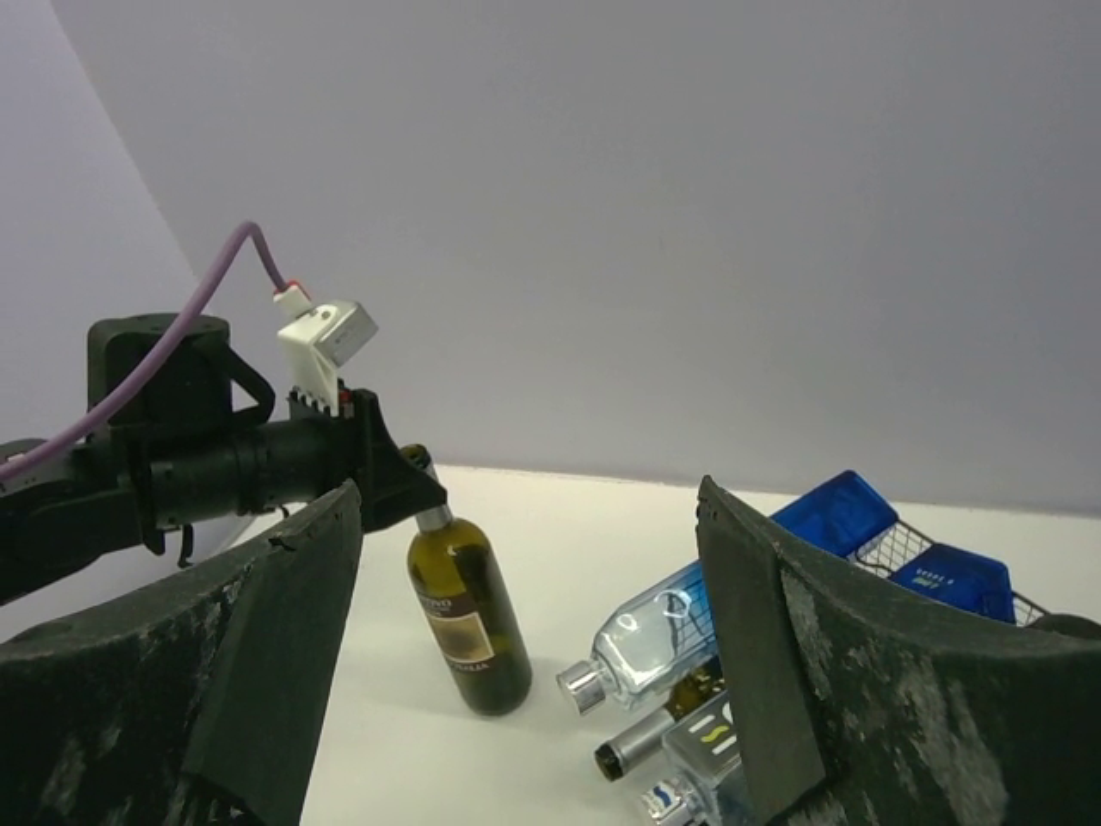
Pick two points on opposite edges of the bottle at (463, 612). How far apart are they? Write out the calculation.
Actual span: about 7.0 cm
Edges: (431, 626), (508, 595)
Span in the image = sqrt((508 - 431)^2 + (626 - 595)^2) = 83 px
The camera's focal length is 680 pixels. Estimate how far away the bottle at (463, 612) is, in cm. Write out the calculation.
Distance = focal length * actual span / span in the image = 680 * 7.0 / 83 = 57.3 cm
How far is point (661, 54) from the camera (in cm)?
59.5
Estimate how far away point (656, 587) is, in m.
0.525
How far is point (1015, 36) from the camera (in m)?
0.511
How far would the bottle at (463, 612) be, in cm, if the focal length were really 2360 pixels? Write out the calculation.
Distance = focal length * actual span / span in the image = 2360 * 7.0 / 83 = 199.0 cm
